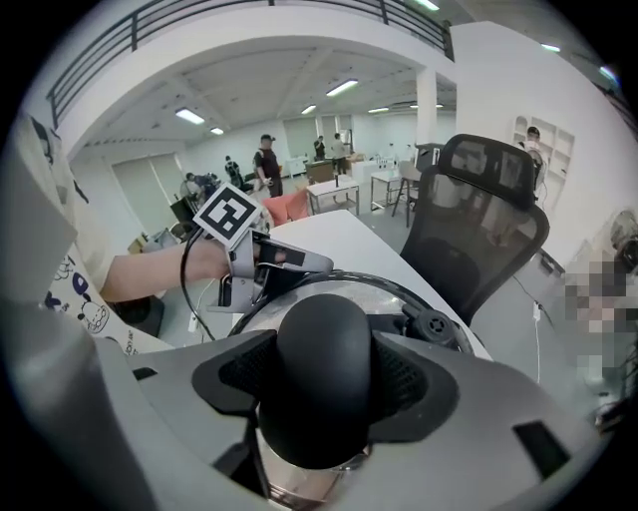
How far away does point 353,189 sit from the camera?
6.582 ft

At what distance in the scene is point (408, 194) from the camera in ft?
5.446

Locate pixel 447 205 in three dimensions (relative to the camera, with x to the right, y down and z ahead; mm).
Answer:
(475, -204, 470)

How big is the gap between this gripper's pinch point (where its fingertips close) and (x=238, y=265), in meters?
0.109

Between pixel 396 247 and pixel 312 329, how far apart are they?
1.814 metres

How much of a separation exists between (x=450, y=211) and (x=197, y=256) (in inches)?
28.94

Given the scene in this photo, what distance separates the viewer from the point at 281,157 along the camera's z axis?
16.386 ft

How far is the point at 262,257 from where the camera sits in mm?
177

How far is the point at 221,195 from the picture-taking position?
14.2 cm

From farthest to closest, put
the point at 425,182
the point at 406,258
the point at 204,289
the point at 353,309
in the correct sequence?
the point at 204,289 > the point at 406,258 > the point at 425,182 > the point at 353,309

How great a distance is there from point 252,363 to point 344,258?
18.45 inches

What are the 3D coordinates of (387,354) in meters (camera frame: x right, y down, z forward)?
(0.039, 0.060, 0.081)

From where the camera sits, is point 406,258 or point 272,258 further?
point 406,258

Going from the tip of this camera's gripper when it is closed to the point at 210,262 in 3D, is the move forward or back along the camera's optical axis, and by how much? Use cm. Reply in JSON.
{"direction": "forward", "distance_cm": 6.0}

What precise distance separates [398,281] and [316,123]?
22.187ft

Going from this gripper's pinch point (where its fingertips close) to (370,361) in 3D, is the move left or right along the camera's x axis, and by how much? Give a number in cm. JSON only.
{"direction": "right", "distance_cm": 3.9}

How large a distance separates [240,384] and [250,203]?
16.7cm

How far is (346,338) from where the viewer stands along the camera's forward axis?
0.090m

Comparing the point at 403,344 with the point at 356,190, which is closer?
the point at 403,344

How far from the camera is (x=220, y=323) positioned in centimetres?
128.2

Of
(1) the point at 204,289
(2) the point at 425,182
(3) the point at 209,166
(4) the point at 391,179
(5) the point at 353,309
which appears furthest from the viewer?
(3) the point at 209,166

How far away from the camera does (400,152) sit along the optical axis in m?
4.451

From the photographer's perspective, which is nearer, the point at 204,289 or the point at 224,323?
the point at 224,323

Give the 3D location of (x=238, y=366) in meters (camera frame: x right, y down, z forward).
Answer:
(-0.045, 0.058, 0.064)

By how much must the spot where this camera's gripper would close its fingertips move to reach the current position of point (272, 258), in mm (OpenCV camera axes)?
(-56, -52, 73)

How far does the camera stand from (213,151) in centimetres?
396.4

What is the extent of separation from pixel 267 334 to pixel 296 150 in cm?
654.5
